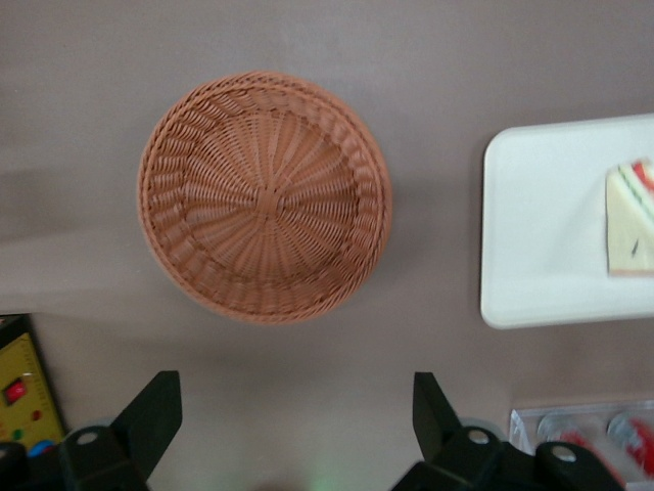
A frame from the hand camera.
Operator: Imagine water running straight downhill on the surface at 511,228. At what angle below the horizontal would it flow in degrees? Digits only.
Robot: 0
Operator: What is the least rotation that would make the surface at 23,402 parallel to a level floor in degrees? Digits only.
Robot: 89
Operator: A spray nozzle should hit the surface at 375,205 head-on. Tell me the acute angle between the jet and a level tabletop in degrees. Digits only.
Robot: 29
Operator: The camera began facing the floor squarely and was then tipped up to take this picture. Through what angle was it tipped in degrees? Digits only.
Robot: 18
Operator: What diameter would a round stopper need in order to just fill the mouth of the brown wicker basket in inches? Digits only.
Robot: 11
